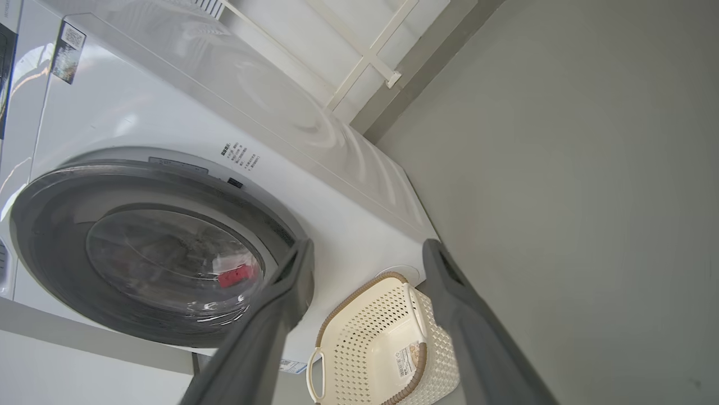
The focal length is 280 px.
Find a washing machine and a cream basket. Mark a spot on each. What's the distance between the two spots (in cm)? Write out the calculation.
Washing machine: at (181, 166), depth ≈ 36.2 cm
Cream basket: at (385, 350), depth ≈ 62.9 cm
Difference in the image plane ≈ 48.8 cm
Depth difference = 62.9 − 36.2 = 26.7 cm
Distance = √(difference in the image plane² + depth difference²) = √(48.8² + 26.7²) = 55.6 cm
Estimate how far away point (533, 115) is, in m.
0.596
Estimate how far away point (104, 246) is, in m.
0.457
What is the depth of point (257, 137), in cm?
37.7
